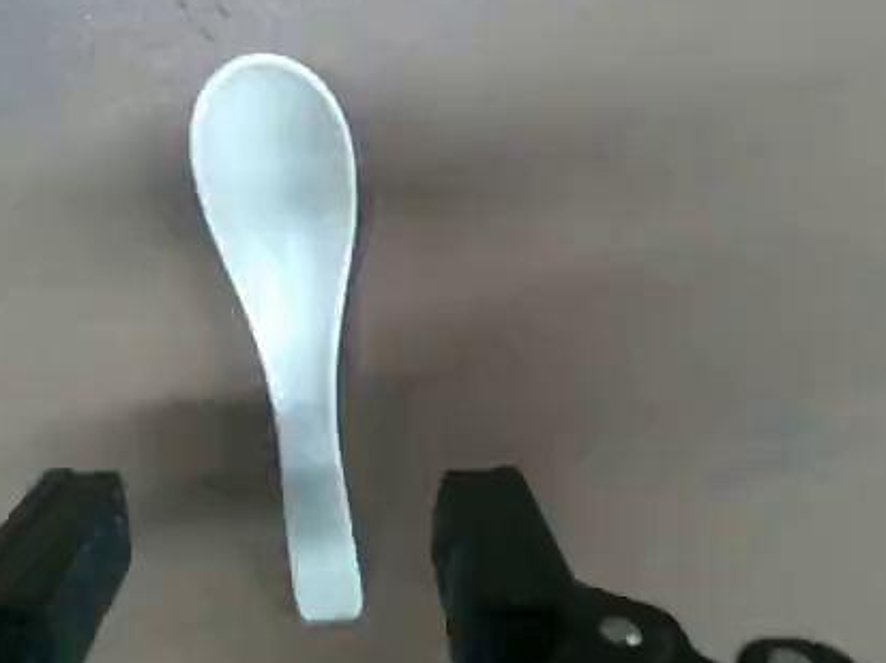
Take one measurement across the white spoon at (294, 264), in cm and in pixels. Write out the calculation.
Real span ≈ 14.3 cm
Opposite edges: (252, 54), (362, 605)
Span in the image = sqrt((362 - 252)^2 + (605 - 54)^2) = 562 px
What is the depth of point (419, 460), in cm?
21.2
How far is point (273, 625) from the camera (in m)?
0.221
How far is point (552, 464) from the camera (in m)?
0.212
